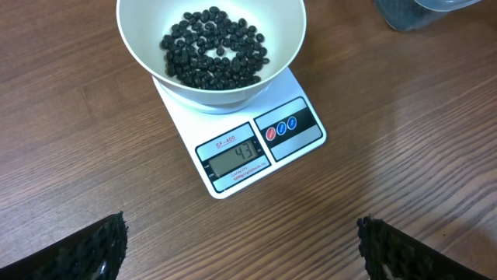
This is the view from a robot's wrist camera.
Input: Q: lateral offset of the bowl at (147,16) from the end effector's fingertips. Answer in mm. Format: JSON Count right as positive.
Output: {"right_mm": -101}
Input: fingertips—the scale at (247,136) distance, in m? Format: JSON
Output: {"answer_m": 0.188}
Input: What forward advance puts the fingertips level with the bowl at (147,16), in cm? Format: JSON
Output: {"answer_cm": 20.8}
